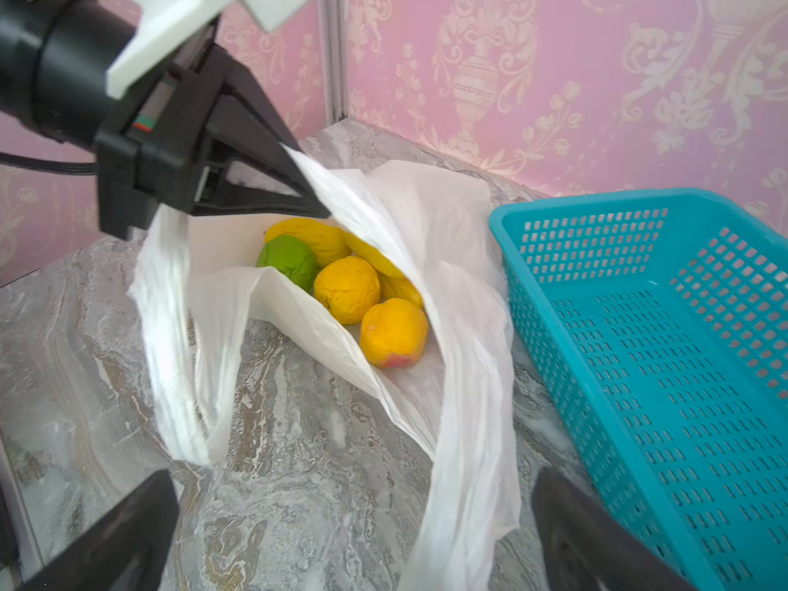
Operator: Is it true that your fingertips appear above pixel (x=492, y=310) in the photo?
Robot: no
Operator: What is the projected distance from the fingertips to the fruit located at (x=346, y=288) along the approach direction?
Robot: 27.9 centimeters
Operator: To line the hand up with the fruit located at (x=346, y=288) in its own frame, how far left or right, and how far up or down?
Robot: left by 0.1 centimeters; down by 9.2 centimeters
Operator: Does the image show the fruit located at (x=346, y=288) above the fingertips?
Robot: yes
